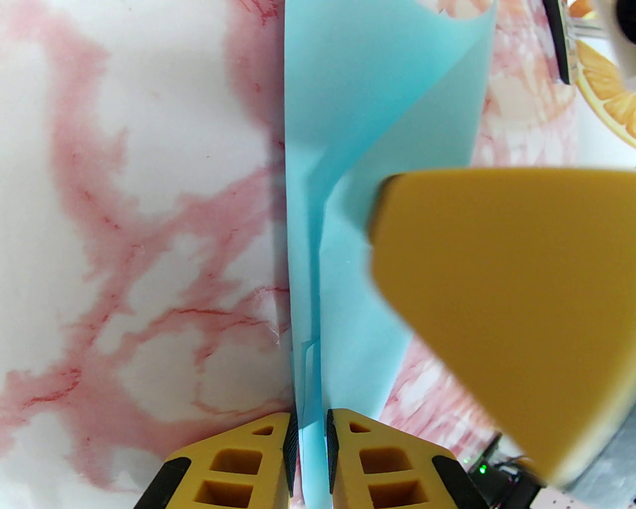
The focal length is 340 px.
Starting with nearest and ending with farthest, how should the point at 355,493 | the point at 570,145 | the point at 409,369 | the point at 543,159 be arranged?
the point at 355,493, the point at 409,369, the point at 543,159, the point at 570,145

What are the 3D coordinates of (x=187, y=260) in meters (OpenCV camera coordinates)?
(-0.024, 0.001, 0.063)

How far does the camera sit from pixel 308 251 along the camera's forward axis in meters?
0.08

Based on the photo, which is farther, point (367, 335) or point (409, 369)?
point (409, 369)

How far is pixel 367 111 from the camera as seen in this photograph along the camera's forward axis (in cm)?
8.1

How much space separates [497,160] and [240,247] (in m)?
0.14

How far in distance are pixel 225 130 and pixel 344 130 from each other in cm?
3.0

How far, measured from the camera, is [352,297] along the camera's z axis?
0.09 meters

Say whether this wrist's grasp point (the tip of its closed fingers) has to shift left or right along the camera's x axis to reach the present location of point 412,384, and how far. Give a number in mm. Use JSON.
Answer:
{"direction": "right", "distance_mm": 52}

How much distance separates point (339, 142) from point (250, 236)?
0.03 metres

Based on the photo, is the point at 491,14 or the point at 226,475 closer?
the point at 226,475

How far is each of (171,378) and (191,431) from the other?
1.8 centimetres

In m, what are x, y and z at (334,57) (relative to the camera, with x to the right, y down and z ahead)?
(0.006, -0.048, 0.070)

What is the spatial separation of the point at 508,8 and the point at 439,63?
0.14 metres

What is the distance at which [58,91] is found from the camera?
0.04 m

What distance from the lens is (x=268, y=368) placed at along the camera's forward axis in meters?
0.08

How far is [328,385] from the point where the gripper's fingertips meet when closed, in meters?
0.01

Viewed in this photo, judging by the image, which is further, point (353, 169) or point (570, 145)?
point (570, 145)

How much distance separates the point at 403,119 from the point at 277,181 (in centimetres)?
4.6

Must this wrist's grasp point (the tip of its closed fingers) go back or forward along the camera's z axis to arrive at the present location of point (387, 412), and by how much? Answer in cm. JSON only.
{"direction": "forward", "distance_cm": 3.6}

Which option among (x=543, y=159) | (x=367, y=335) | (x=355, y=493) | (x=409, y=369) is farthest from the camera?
(x=543, y=159)

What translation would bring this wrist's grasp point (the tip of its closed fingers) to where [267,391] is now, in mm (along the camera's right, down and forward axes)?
(-6, -10, -8)

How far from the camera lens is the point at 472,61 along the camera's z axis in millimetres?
111

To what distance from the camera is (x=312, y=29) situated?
6.5 cm

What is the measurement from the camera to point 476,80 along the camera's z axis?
0.380 ft

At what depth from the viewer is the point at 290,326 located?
0.08 meters

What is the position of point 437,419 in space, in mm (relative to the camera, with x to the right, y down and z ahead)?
(79, 99, 175)
